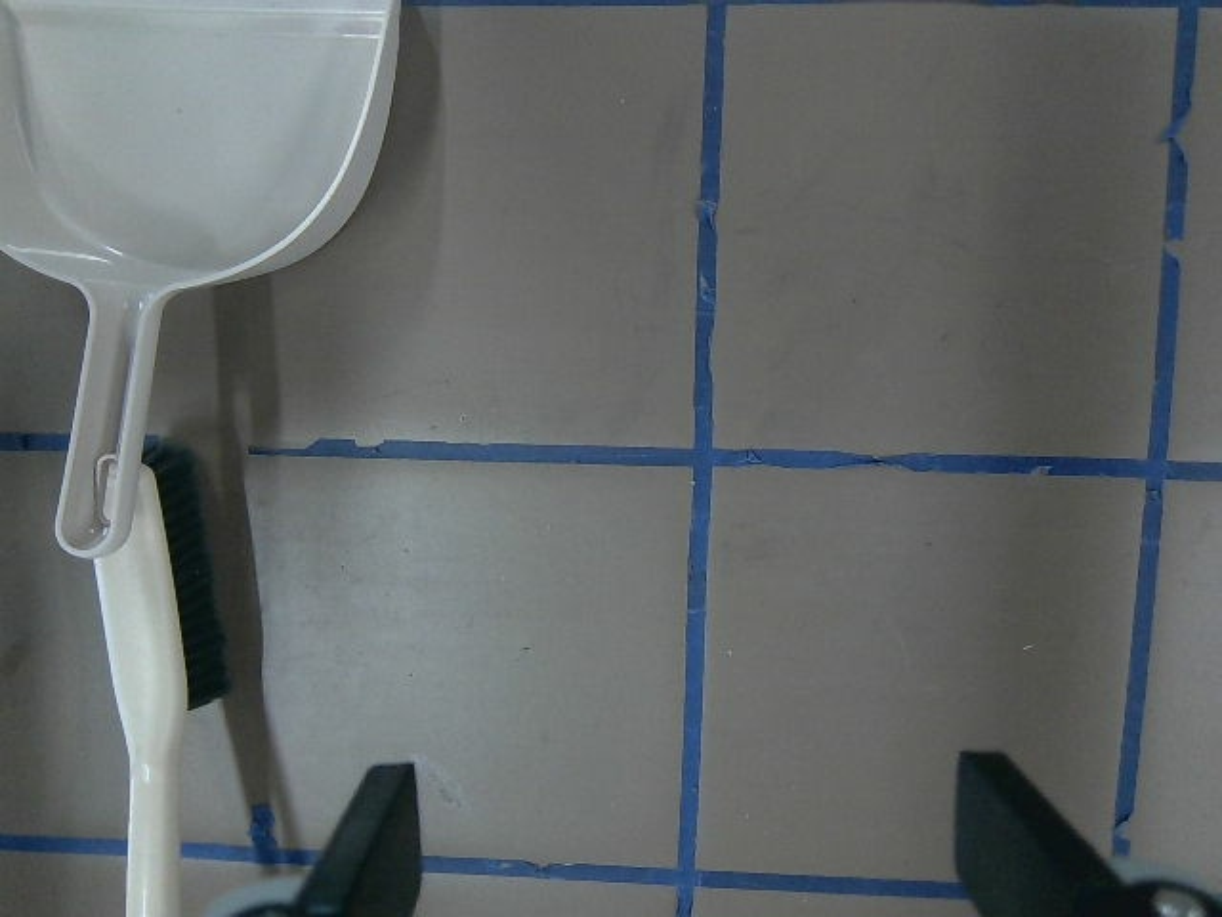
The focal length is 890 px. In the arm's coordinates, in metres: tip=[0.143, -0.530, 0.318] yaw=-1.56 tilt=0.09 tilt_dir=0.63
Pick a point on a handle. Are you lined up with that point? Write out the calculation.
Handle: at (125, 319)
Spot straight below the gripper: (672, 544)
Error right in the image ≈ -0.258 m
Error up in the image ≈ 0.119 m
Image right, in the arm's axes = (cos(yaw), sin(yaw)) = (cos(-1.56), sin(-1.56)) = (0.011, -1.000)
Image up, in the arm's axes = (-sin(yaw), cos(yaw)) = (1.000, 0.011)
Move = error right * image right + error up * image up = -0.258 * (0.011, -1.000) + 0.119 * (1.000, 0.011) = (0.116, 0.259) m
Target = tip + move = (0.143, -0.530) + (0.116, 0.259) = (0.259, -0.271) m
Distance to move = sqrt(0.116^2 + 0.259^2) = 0.284 m
Lined up (within 0.02 m)? 0.284 >= 0.02, so no
